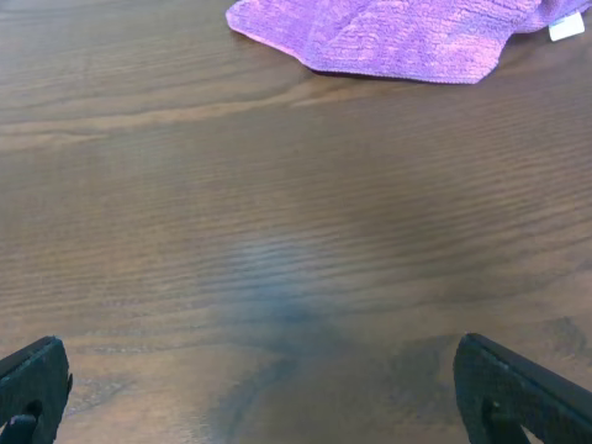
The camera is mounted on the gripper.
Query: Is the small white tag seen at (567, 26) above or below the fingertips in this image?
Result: Above
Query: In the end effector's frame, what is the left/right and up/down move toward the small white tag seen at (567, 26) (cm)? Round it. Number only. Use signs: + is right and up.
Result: (24, 8)
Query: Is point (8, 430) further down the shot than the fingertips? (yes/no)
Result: Yes
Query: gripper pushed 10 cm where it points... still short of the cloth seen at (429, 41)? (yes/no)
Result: Yes
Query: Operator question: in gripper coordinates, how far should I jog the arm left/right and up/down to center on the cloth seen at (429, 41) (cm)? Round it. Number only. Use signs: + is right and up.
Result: (12, 7)
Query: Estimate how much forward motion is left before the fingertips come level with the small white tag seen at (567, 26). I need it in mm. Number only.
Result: 265
